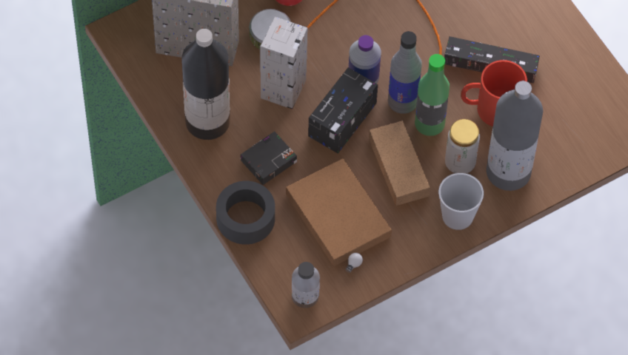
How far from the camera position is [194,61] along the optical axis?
4.59 metres

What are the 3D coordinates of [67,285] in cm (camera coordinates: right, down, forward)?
(-55.4, 24.3, 550.2)

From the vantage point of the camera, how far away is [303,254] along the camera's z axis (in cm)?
468.4

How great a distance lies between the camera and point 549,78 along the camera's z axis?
4886 mm

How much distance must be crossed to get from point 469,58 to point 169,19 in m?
0.60

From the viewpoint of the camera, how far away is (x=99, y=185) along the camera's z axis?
552.0cm

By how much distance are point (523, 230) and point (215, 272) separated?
70.9cm

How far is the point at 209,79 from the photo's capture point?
460.8 centimetres

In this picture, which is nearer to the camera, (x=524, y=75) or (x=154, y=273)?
(x=524, y=75)

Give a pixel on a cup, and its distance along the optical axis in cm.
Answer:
(460, 200), 473.1 cm

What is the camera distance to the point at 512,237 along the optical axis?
5.58 metres

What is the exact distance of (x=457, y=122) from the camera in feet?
15.40

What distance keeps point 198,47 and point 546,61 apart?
0.76 m

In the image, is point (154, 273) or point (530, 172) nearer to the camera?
point (530, 172)

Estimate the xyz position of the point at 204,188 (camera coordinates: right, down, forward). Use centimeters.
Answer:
(-21.3, 2.2, 475.0)

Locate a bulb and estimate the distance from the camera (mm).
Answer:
(354, 262), 4652 mm

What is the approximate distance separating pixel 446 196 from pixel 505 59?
1.109 feet

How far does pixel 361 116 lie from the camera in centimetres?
480.3
